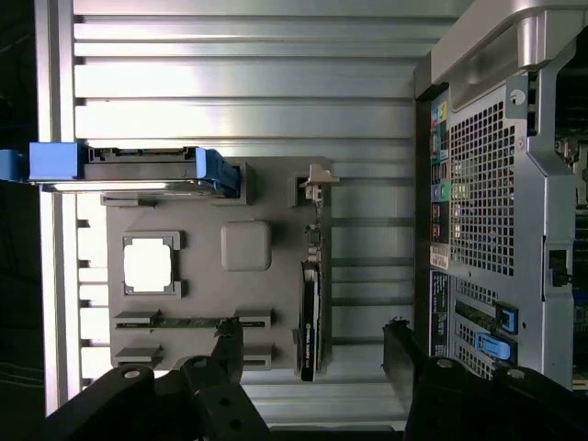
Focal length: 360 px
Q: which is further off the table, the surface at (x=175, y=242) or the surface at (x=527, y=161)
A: It's the surface at (x=527, y=161).
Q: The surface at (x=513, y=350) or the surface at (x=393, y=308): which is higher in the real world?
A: It's the surface at (x=513, y=350).
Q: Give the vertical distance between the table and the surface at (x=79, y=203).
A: It's 0.0 centimeters up.
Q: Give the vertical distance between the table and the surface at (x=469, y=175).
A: It's 8.6 centimeters up.
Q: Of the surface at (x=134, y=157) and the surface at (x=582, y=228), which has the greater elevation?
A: It's the surface at (x=134, y=157).
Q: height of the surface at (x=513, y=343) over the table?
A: Its height is 14.4 centimeters.
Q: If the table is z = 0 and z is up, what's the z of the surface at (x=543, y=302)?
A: It's 16.6 centimeters up.
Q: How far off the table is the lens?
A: The camera is at 35.8 centimeters.
